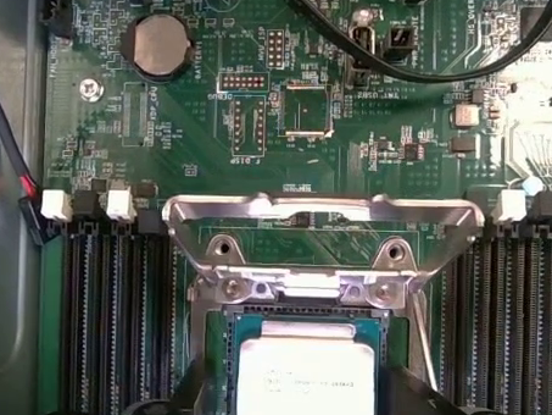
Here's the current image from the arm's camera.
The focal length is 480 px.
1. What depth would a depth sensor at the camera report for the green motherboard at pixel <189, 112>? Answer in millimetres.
162
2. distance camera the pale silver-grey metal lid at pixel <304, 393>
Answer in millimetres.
145
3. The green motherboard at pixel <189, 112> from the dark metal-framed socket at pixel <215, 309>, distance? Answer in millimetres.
66
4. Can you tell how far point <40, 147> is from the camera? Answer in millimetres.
163
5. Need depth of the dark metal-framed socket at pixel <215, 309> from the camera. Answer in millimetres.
153
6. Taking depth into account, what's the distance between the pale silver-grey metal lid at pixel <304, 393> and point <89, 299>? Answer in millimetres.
76
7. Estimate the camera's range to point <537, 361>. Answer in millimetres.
147
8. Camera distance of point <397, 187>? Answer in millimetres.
157
